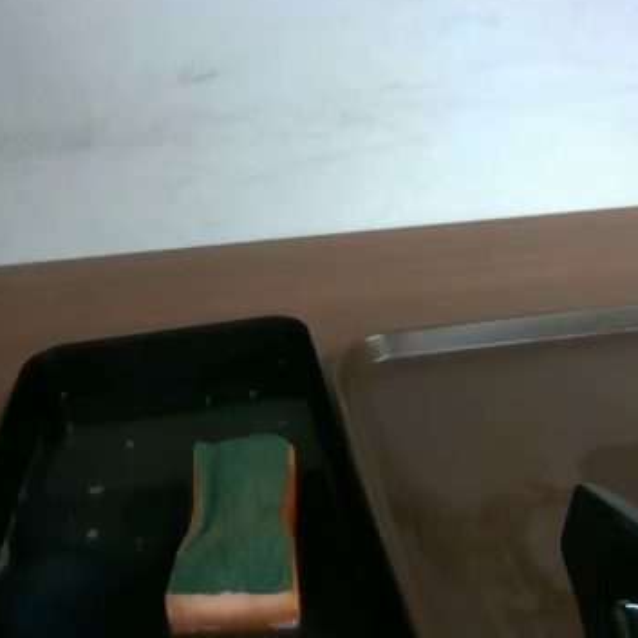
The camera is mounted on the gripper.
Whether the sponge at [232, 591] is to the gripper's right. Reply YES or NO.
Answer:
NO.
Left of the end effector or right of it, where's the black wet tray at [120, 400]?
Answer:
Left.
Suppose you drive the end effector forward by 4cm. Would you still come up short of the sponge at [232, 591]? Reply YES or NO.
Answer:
YES.
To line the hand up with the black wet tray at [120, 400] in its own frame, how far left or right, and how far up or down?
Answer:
0.107m left; 0.154m down.
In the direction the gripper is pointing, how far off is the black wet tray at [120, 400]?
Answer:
0.258m.
